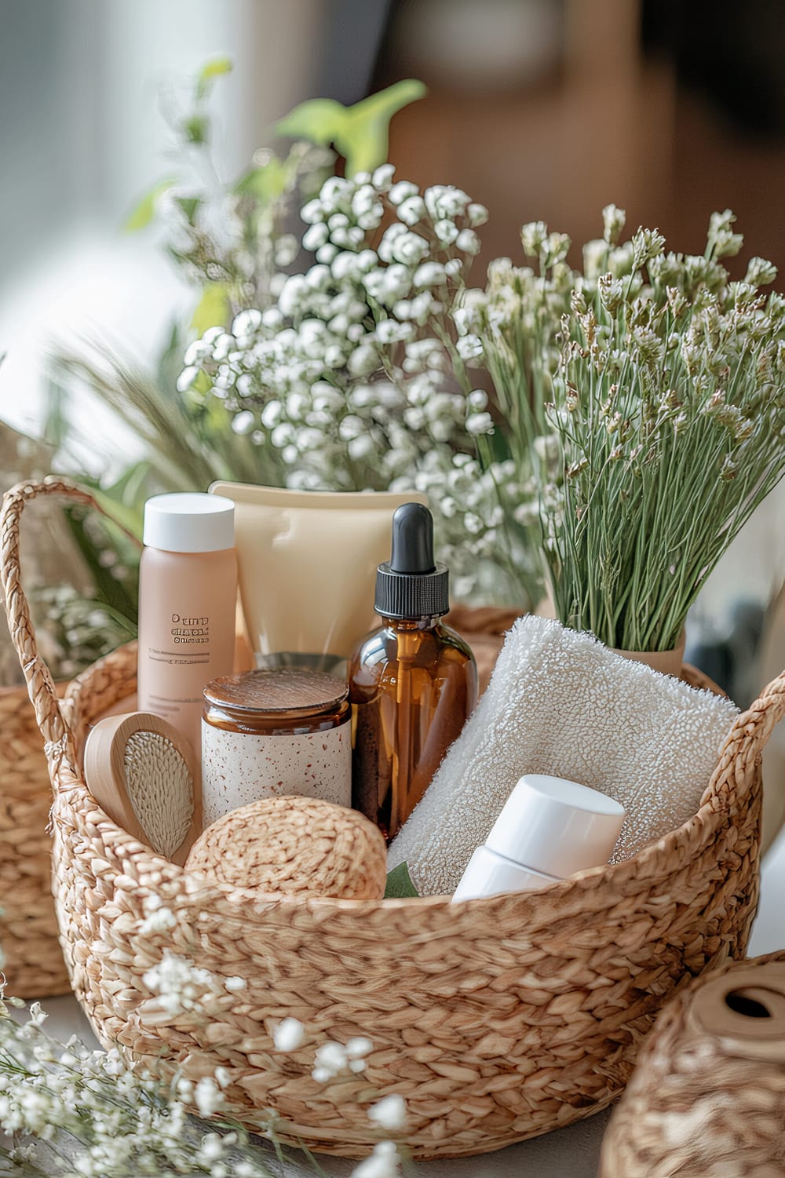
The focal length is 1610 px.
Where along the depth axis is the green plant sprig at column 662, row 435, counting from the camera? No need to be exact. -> about 57 centimeters
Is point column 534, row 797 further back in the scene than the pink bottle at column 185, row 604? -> no
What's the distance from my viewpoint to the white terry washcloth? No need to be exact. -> about 56 centimeters
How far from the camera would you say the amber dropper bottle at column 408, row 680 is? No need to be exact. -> about 58 centimeters
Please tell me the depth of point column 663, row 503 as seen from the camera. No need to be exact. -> about 58 centimeters
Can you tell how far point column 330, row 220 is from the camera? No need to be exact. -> about 65 centimeters
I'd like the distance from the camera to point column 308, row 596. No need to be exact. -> about 63 centimeters
